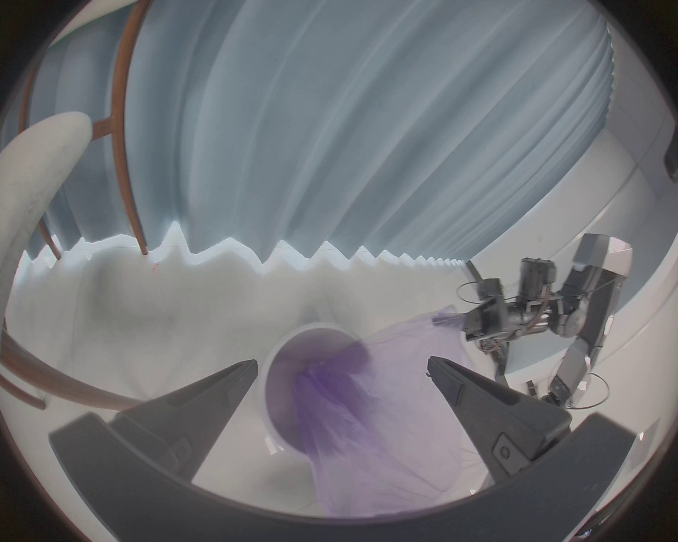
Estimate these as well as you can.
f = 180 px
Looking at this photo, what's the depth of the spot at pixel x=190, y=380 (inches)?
12.1 inches
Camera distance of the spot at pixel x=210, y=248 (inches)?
20.5 inches
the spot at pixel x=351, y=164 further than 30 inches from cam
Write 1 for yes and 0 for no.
0
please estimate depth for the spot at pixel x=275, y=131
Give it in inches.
12.8 inches
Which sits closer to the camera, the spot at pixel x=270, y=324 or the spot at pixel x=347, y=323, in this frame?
the spot at pixel x=270, y=324
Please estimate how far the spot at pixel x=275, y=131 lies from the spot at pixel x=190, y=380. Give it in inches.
23.3 inches
